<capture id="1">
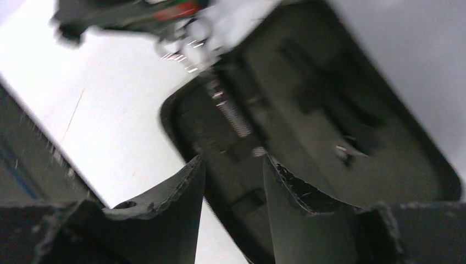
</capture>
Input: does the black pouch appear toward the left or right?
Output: right
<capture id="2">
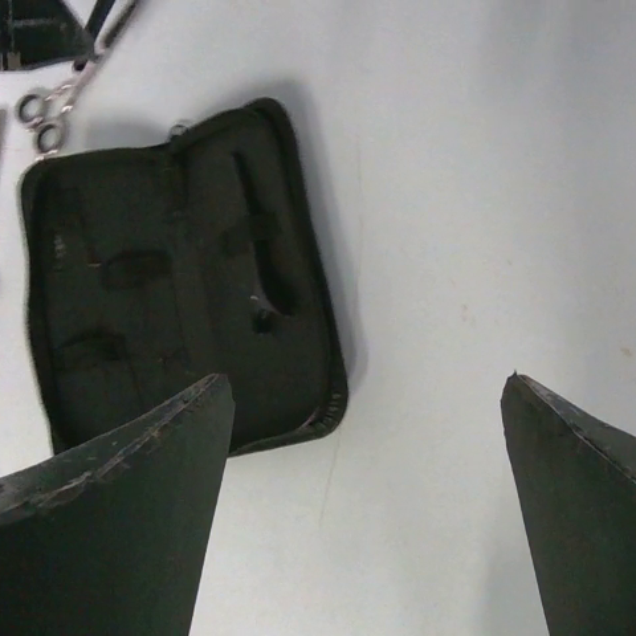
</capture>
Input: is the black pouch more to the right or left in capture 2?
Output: left
